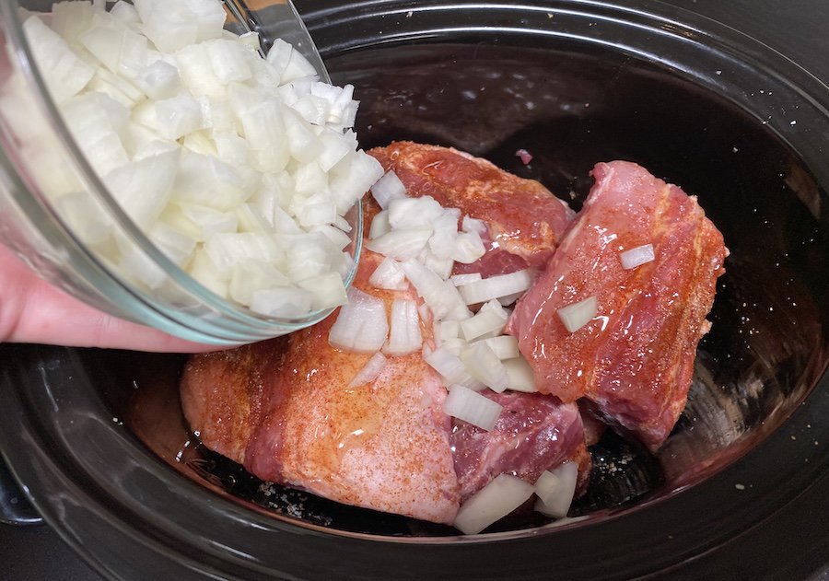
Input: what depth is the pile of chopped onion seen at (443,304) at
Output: about 36.0 centimeters
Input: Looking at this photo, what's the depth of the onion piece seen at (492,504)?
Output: about 33.5 centimeters
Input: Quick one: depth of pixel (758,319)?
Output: about 36.6 centimeters
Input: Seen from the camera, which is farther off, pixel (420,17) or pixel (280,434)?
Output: pixel (420,17)
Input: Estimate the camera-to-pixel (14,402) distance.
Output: about 30.7 centimeters
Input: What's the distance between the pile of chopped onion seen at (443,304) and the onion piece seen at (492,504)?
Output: about 7.6 centimeters
